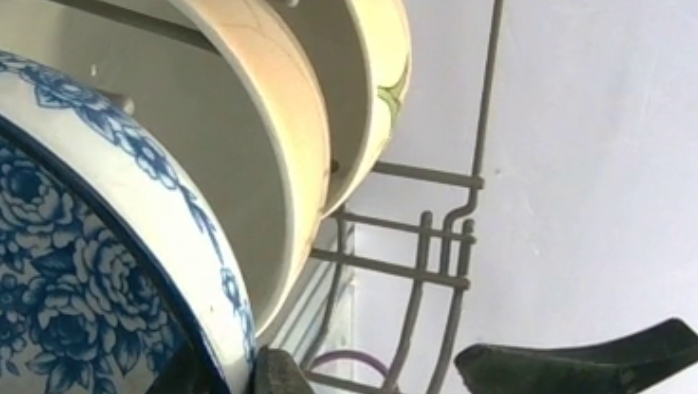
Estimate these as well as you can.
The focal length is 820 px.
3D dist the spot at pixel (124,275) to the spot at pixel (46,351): 29 millimeters
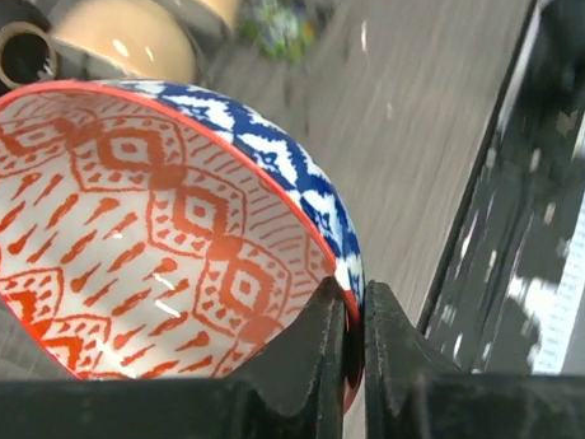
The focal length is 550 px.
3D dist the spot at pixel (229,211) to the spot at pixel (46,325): 68 millimeters
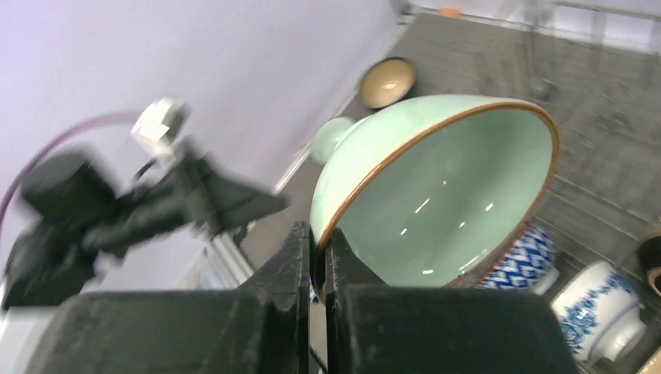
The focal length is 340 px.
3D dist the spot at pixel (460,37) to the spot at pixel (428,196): 647 millimeters
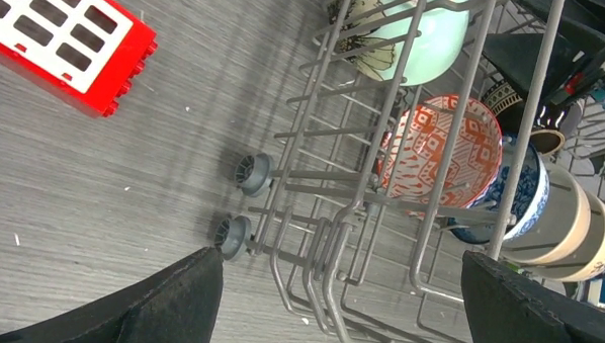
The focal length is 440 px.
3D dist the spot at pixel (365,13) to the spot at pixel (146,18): 154 millimeters
